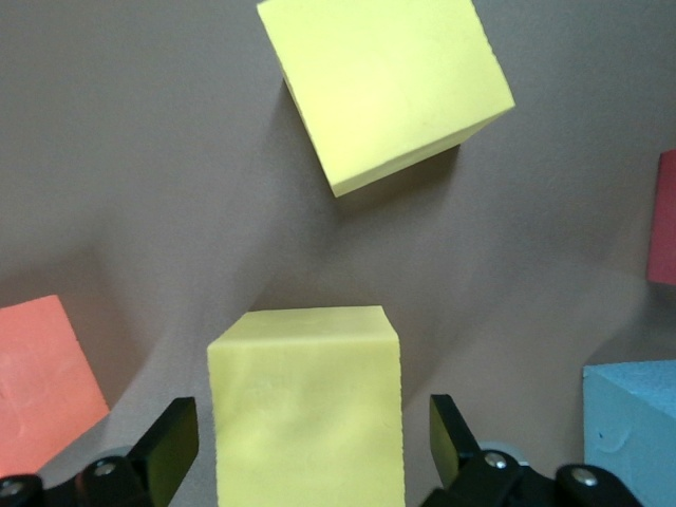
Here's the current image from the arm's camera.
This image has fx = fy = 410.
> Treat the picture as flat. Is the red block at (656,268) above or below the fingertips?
above
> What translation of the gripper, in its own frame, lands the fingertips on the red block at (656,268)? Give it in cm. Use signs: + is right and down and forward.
+15.3, -5.1, +2.2
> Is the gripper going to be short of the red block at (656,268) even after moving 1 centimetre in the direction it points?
yes
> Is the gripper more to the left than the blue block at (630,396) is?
yes
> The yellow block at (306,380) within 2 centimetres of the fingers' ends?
no
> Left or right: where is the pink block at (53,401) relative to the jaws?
left
